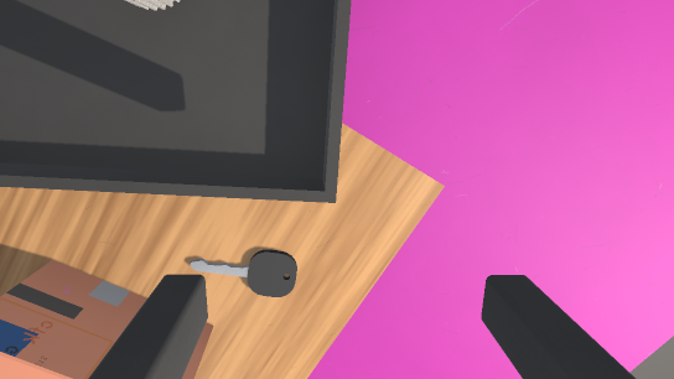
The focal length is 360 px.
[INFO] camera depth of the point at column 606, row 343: 0.222 metres.
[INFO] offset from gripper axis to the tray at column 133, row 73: 0.097 metres left, then 0.066 metres up.
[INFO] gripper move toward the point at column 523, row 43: 0.095 metres right, then 0.080 metres up, then 0.093 metres forward.
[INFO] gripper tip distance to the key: 0.102 metres.
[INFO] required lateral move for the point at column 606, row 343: Right.
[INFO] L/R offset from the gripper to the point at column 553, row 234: 0.126 metres right.
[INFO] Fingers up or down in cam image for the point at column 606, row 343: Down.
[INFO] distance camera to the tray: 0.177 metres.
